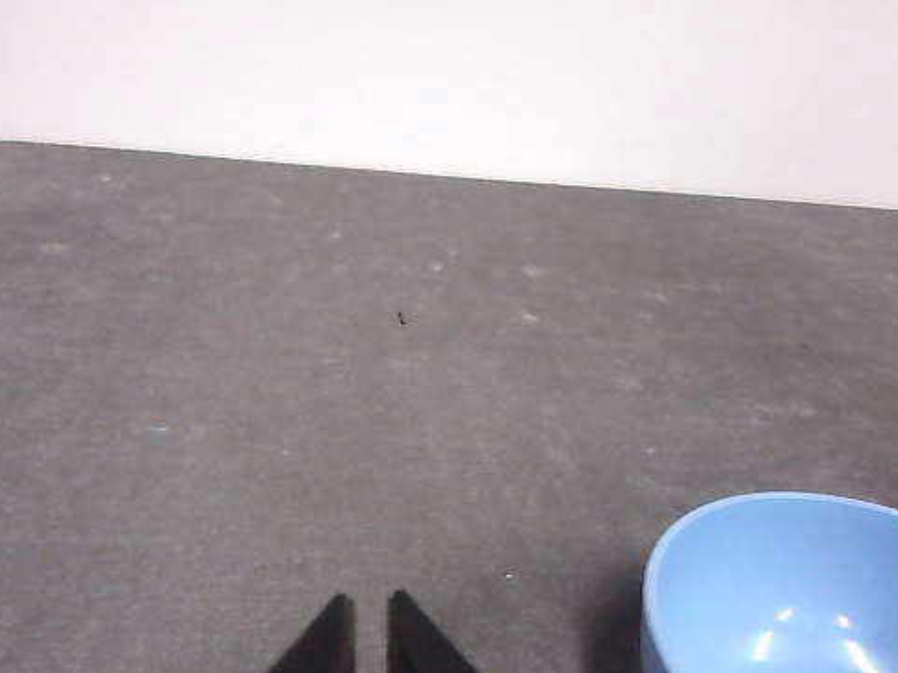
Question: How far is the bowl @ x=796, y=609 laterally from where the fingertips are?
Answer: Looks like 0.135 m to the right.

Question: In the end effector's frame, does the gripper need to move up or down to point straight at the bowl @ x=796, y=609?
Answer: It's down in the gripper's frame.

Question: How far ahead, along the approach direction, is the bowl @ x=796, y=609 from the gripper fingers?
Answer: That'd be 0.128 m.

